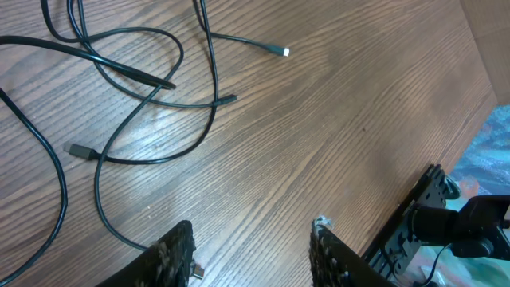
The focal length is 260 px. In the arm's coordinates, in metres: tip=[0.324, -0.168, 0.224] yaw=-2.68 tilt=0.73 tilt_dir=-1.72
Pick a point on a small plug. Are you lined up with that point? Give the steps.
Small plug: pixel (76, 150)
Where the gripper would land if it went straight down: (162, 193)
Offset right in the picture ≈ -0.087 m
Offset up in the picture ≈ 0.045 m
Picture right, in the arm's axes = (cos(yaw), sin(yaw)) = (cos(-2.68), sin(-2.68)) = (-0.895, -0.445)
Picture up, in the arm's axes = (-sin(yaw), cos(yaw)) = (0.445, -0.895)
Move = offset right · picture right + offset up · picture up = -0.087 · (-0.895, -0.445) + 0.045 · (0.445, -0.895) = (0.098, -0.002) m
New position = tip + move = (0.324, -0.168) + (0.098, -0.002) = (0.422, -0.170) m
Length of the move = √(0.098² + (-0.002)²) = 0.098 m
Lined up (within 0.02 m)? 0.098 ≥ 0.02, so no
